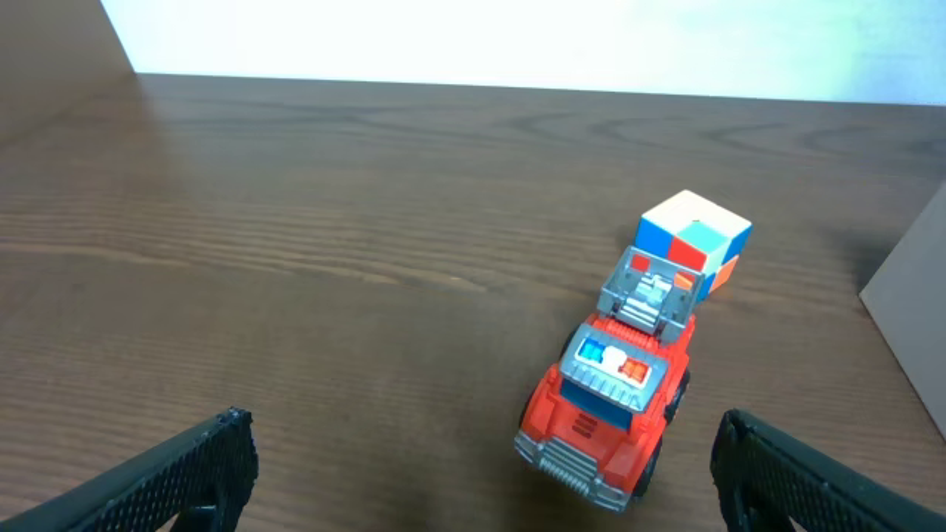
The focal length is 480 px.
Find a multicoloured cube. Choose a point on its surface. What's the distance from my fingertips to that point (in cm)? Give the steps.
Where the fingertips would meet: at (471, 437), depth ≈ 9.5 cm
Multicoloured cube: at (691, 231), depth ≈ 29.4 cm
Ahead = object depth − fingertip depth = 29.4 − 9.5 = 19.9 cm
Right of the fingertips ≈ 13.3 cm
Down from the fingertips ≈ -5.6 cm
Distance = √(ahead² + right² + down²) = √(19.9² + 13.3² + (-5.6)²) = 24.6 cm
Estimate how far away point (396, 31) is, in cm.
56.3
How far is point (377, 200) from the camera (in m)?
0.411
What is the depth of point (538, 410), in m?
0.216
